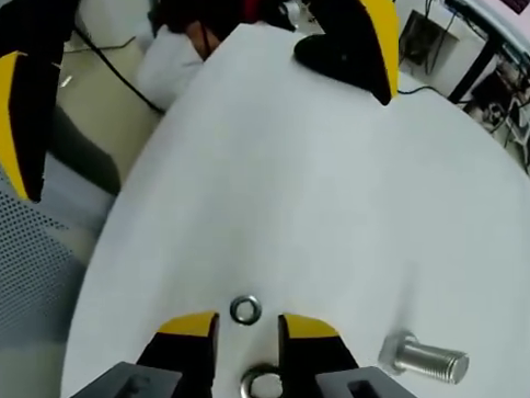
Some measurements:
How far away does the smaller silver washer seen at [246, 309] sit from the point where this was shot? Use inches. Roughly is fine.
5

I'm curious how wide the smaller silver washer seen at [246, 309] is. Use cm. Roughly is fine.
2

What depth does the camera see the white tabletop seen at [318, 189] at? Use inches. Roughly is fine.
6

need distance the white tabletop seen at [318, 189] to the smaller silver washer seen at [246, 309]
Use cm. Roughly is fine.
10

